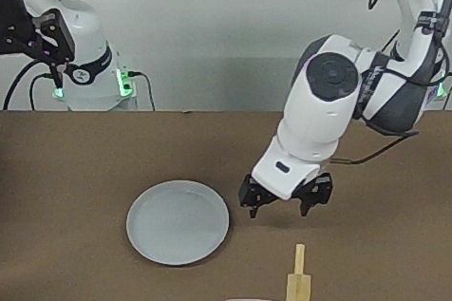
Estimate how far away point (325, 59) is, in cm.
72.8
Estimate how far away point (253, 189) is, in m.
0.917
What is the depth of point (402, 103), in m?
0.780
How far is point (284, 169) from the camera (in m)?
0.818
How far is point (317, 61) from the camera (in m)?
0.727
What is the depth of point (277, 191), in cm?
81.5
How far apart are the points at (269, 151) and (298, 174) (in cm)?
5.5
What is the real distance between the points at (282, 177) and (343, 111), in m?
0.134
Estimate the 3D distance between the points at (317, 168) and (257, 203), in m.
0.165
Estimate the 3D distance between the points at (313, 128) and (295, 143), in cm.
5.0
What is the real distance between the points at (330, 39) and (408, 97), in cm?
13.4
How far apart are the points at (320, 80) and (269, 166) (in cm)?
15.4
